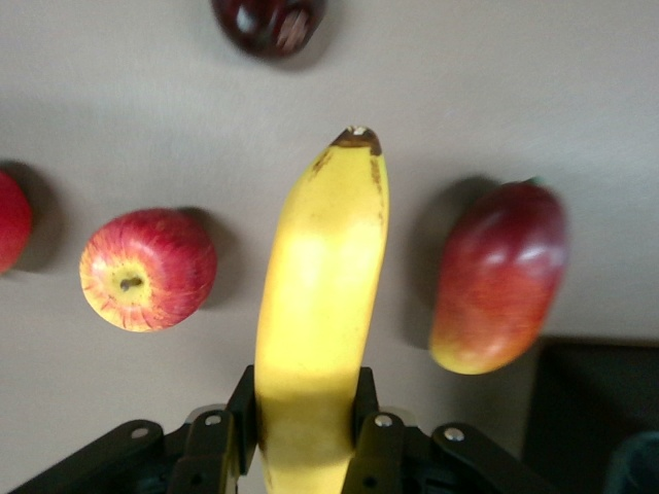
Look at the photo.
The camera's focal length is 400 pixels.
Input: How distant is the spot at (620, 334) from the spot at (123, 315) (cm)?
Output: Approx. 32.5 cm.
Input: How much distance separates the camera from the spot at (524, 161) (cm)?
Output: Approx. 25.1 cm.
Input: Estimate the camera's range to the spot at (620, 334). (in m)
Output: Approx. 0.278 m.
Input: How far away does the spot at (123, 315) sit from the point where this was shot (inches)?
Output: Approx. 8.8 in.
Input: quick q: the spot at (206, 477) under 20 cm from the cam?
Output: Yep.
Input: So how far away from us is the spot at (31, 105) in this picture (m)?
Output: Approx. 0.259 m.
